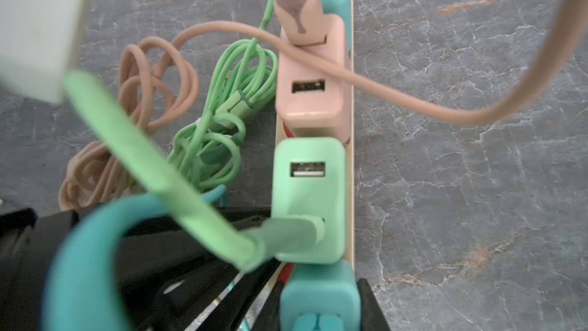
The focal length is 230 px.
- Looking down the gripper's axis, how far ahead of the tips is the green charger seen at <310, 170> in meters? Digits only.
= 0.010
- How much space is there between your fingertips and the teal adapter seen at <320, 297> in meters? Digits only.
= 0.027
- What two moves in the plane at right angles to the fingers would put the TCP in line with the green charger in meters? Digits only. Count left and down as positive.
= [0.003, -0.050]
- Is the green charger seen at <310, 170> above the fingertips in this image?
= yes
